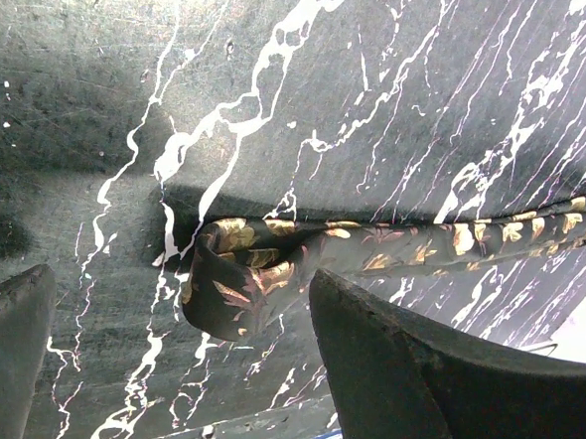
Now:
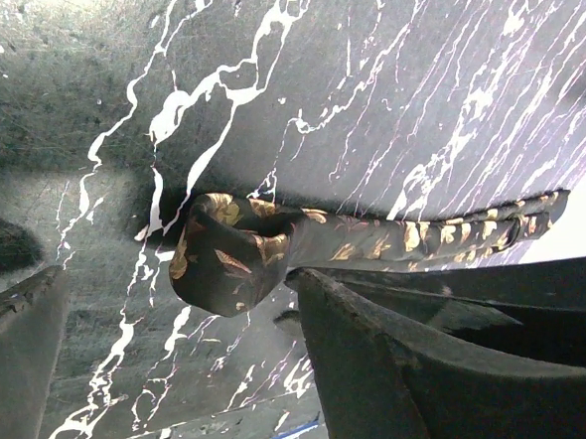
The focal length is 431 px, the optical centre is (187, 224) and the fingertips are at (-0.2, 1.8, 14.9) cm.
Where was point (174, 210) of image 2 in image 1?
[188, 237]
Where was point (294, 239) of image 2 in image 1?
[311, 259]
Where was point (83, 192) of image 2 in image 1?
[97, 230]
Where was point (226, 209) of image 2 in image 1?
[240, 232]
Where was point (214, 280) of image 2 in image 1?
[215, 308]
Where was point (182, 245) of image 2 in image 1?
[191, 272]
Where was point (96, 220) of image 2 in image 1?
[113, 253]
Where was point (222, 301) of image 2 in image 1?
[225, 327]
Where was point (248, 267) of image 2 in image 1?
[246, 297]
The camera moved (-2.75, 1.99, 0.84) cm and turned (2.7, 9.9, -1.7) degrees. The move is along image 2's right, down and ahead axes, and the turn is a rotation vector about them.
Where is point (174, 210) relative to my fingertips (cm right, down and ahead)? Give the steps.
Match in image 1: (188, 237)
Lens distortion: small
With the camera's turn undone = (188, 237) rotated by (-2.7, -9.9, 1.7) degrees = (112, 257)
Parallax in x = 112 - 174 = -62 px
Pixels from centre = 112 - 187 = -75 px
Depth = (focal length * move right - pixels from centre * move ahead) / parallax = (431 * (-2.75) - (-75) * 0.84) / (-62) = (-1185.25 - (-63)) / (-62) = -1122.25 / (-62) = 18.1 cm
Right of the camera = (x - centre x) * depth / focal length = (174 - 187) * 18.1 / 431 = -0.5 cm
Down from the camera = (y - centre y) * depth / focal length = (210 - 224) * 18.1 / 431 = -0.6 cm
From the fingertips = (right, down, depth) - fingertips = (-0.5, -0.6, 18.1) - (-0.2, 1.8, 14.9) = (-0.3, -2.4, 3.2) cm
Between the fingers? no
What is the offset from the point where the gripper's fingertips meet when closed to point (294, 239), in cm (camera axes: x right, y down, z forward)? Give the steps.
Match in image 1: (311, 259)
Lens distortion: small
With the camera's turn undone = (311, 259) rotated by (-2.7, -9.9, 1.7) degrees = (233, 281)
Parallax in x = 233 - 294 = -61 px
Pixels from centre = 233 - 187 = 46 px
Depth = (focal length * move right - pixels from centre * move ahead) / parallax = (431 * (-2.75) - 46 * 0.84) / (-61) = (-1185.25 - 38.64) / (-61) = -1223.89 / (-61) = 20.1 cm
Right of the camera = (x - centre x) * depth / focal length = (294 - 187) * 20.1 / 431 = 5.0 cm
Down from the camera = (y - centre y) * depth / focal length = (239 - 224) * 20.1 / 431 = 0.7 cm
From the fingertips = (right, down, depth) - fingertips = (5.0, 0.7, 20.1) - (-0.2, 1.8, 14.9) = (5.2, -1.1, 5.2) cm
Between the fingers? no
